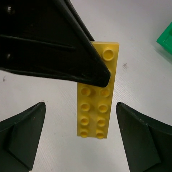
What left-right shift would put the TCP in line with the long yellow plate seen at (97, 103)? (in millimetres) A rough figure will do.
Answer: Right: 16 mm
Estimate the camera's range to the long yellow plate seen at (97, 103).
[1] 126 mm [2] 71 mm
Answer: 1
